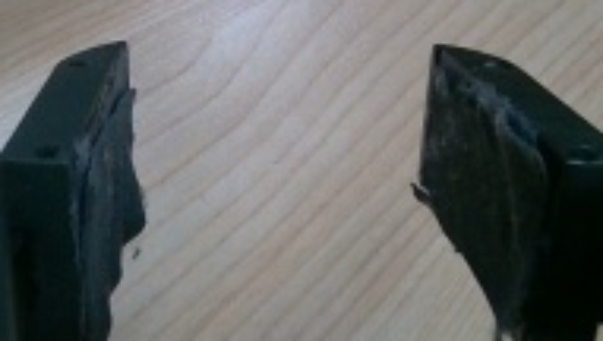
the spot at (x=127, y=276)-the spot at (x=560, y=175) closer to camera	The spot at (x=560, y=175)
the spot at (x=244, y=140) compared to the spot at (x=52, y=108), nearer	The spot at (x=52, y=108)
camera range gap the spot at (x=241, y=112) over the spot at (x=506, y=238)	0.082 m
